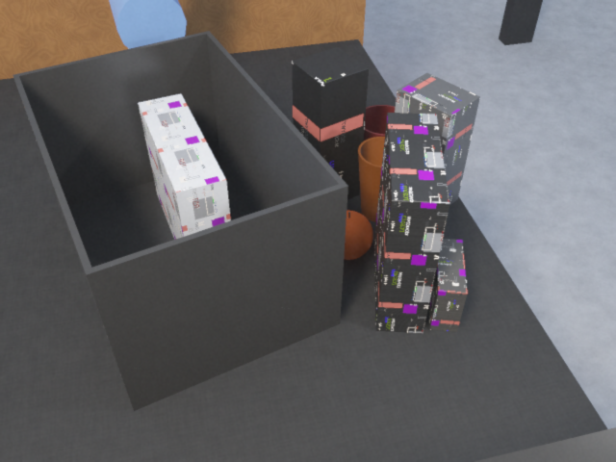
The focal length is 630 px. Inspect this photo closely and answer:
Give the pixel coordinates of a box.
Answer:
(183, 167)

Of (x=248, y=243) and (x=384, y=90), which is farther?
(x=384, y=90)

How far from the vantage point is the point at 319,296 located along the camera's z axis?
725 mm

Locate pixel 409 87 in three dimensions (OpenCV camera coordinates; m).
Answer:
(0.136, -0.193, 0.848)

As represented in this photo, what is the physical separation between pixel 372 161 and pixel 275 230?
0.325 meters

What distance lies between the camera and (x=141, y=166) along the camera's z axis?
95.2cm

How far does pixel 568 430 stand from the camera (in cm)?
67.8

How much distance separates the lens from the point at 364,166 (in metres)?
0.852

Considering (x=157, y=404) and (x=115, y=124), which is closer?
(x=157, y=404)

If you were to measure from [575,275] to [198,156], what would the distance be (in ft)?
4.421

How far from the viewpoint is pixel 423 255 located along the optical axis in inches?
26.74

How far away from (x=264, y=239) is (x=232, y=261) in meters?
0.038

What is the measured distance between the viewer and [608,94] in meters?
2.452

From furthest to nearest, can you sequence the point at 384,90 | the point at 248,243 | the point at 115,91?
the point at 384,90 > the point at 115,91 > the point at 248,243

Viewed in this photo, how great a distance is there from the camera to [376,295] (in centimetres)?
78.4

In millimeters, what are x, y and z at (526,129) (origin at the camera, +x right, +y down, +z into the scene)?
(785, -366, 2279)

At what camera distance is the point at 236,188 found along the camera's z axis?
967 millimetres

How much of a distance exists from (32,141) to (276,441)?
0.688m
